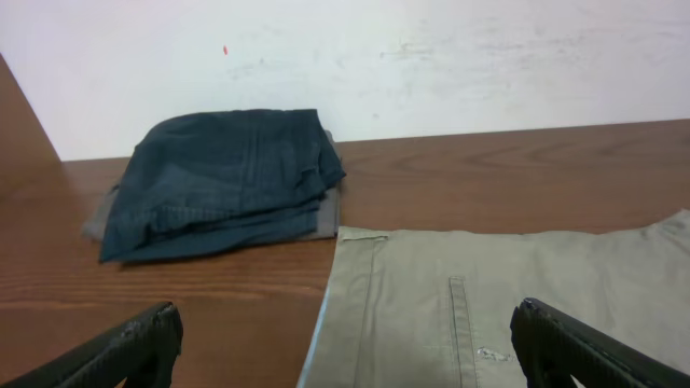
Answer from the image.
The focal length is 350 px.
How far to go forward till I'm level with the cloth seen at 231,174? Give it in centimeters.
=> Estimated 32.1 cm.
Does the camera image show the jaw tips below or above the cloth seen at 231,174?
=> The jaw tips appear below the cloth seen at 231,174 in the camera image.
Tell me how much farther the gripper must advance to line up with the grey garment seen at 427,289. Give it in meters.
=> I'd say 0.177 m.
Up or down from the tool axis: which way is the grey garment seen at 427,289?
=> It's down.
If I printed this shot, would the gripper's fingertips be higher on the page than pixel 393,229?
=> No.
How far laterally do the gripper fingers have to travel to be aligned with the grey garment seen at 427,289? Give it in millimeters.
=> My estimate is 73 mm to the right.
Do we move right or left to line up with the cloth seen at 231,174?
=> The cloth seen at 231,174? left.
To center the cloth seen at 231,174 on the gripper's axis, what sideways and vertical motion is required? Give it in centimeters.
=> It's 14.0 cm to the left and 9.2 cm down in the gripper's frame.
